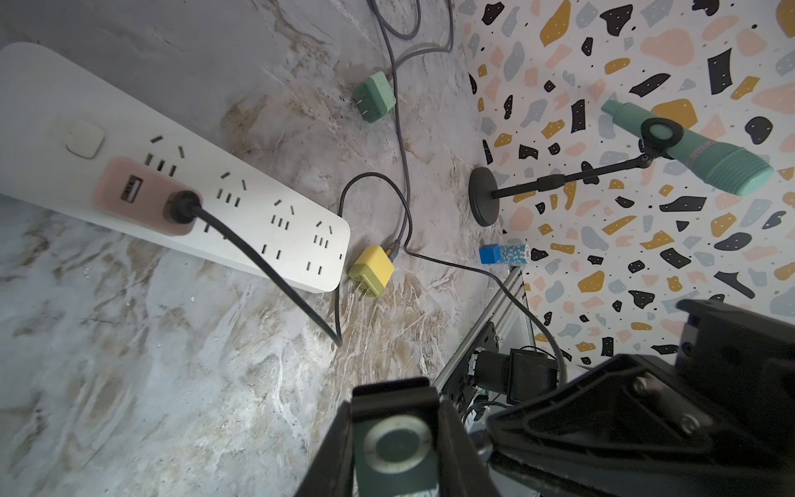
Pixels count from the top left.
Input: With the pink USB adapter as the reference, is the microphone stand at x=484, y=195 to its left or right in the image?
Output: right
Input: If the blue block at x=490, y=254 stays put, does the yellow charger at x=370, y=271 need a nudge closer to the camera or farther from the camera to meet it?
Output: farther
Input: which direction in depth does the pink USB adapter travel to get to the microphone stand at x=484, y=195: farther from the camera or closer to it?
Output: farther
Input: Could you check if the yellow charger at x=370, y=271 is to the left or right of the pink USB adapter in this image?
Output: right
